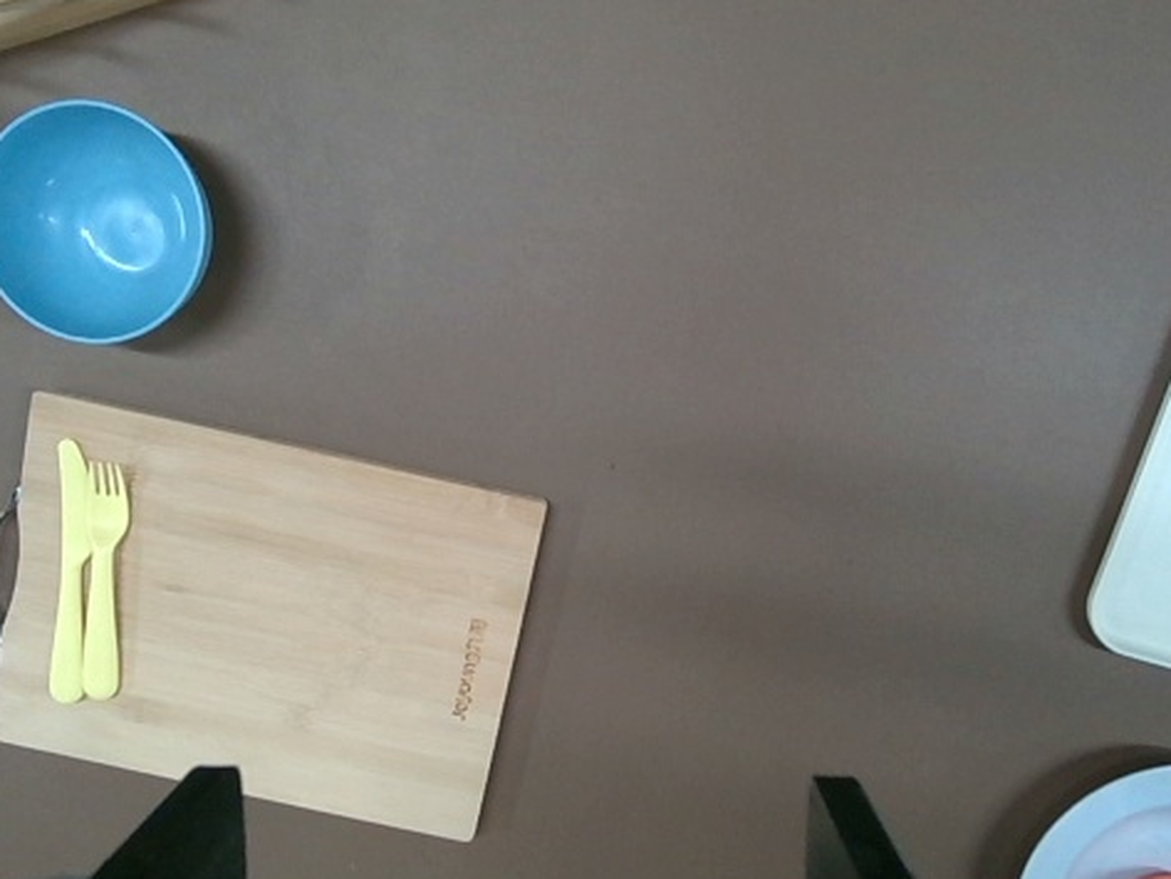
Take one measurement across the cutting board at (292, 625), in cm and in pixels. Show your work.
Actual size ≈ 32.5 cm
Edges: (18, 566), (510, 672)
Size in the image = sqrt((510 - 18)^2 + (672 - 566)^2) = 503 px
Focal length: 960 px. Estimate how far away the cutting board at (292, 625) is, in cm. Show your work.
Depth = focal length * actual size / size in the image = 960 * 32.5 / 503 = 62.0 cm
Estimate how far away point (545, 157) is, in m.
0.588
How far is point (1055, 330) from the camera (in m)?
0.605
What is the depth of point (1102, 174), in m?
0.590
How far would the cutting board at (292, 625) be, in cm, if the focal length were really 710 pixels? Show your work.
Depth = focal length * actual size / size in the image = 710 * 32.5 / 503 = 45.9 cm
